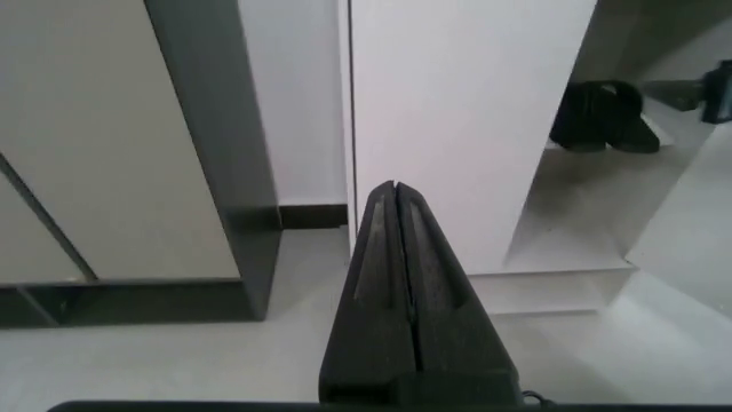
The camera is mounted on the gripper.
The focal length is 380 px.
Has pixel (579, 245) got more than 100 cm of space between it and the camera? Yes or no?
No
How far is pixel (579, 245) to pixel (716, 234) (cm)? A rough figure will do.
Approximately 18 cm
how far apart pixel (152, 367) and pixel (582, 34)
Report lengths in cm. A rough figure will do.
Approximately 79 cm
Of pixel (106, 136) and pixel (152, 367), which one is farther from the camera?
Pixel (152, 367)
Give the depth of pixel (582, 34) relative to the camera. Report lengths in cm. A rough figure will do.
Approximately 39 cm
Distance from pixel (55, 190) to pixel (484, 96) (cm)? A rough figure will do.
Approximately 55 cm
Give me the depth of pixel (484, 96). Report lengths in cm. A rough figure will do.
Approximately 43 cm
